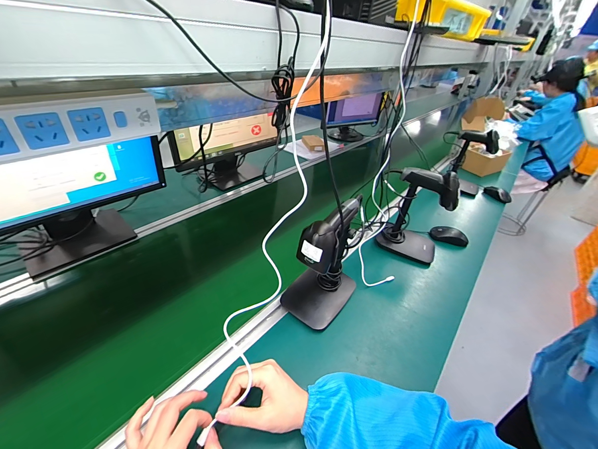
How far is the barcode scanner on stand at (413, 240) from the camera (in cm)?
71.2
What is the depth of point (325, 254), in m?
0.486
